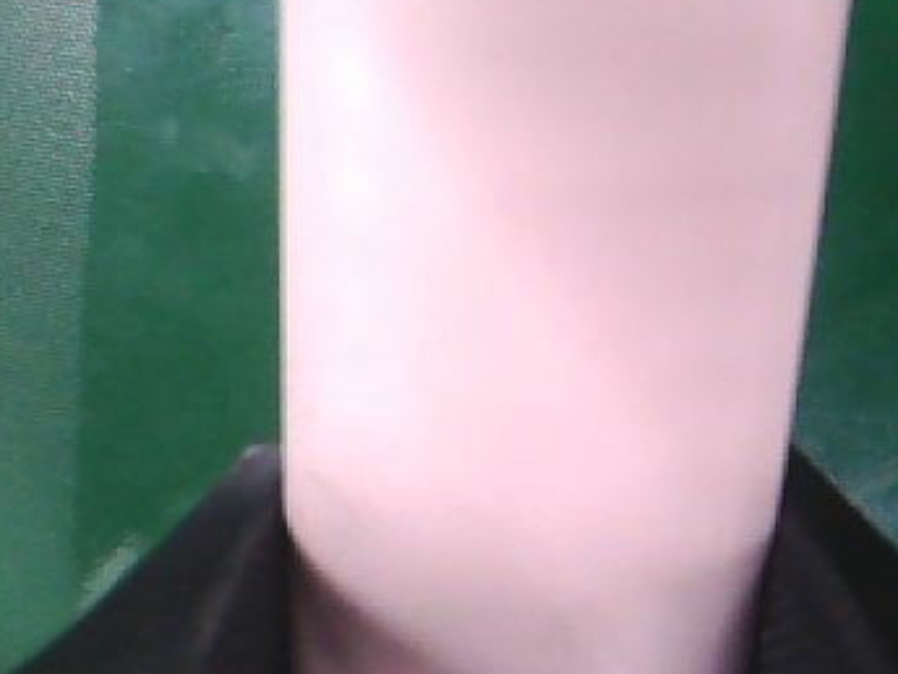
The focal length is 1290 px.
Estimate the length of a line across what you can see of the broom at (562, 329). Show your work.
Actual span ≈ 3.9 cm
Edges: (283, 329), (802, 329)
Apparent span = 802 - 283 = 519 px
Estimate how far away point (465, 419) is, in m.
0.089
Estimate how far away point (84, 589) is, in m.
0.281
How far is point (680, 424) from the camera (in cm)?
9.1
